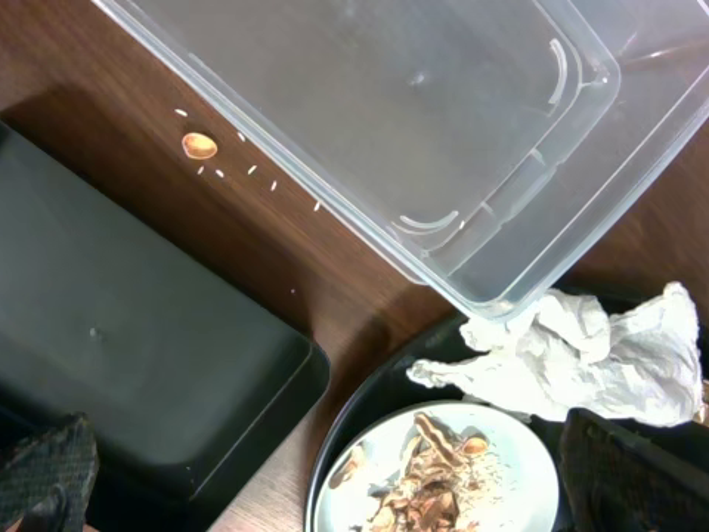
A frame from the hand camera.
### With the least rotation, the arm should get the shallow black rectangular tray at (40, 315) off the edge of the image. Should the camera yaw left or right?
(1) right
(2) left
(1)

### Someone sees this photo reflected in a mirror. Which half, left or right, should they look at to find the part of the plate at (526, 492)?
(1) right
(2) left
(2)

